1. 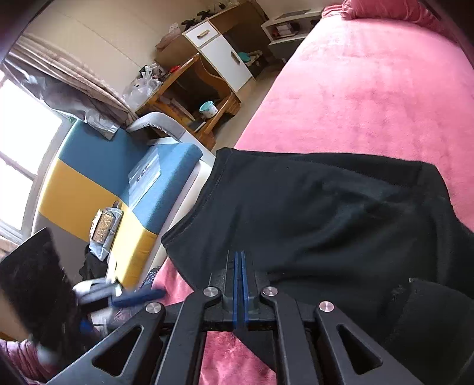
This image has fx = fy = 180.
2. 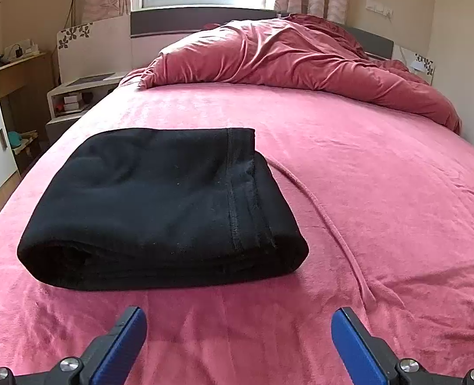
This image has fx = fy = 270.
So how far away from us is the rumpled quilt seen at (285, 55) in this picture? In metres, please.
1.006 m

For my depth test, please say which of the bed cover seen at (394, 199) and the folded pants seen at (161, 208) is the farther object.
The bed cover

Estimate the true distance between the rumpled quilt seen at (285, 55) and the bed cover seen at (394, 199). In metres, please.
0.843 m

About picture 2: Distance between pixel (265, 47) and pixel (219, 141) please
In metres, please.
0.880 m

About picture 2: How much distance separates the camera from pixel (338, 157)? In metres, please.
0.509 m

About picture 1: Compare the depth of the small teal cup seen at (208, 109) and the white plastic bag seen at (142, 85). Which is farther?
The small teal cup

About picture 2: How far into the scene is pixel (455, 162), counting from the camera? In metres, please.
0.632 m

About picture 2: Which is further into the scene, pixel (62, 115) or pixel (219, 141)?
Pixel (62, 115)

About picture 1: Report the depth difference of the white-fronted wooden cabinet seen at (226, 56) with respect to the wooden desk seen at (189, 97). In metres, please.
-0.250 m

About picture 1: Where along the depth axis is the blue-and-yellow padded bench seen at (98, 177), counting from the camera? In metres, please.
0.844 m

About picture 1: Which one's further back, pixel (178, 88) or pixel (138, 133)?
Pixel (178, 88)

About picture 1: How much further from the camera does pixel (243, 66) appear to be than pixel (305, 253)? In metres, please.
0.976 m

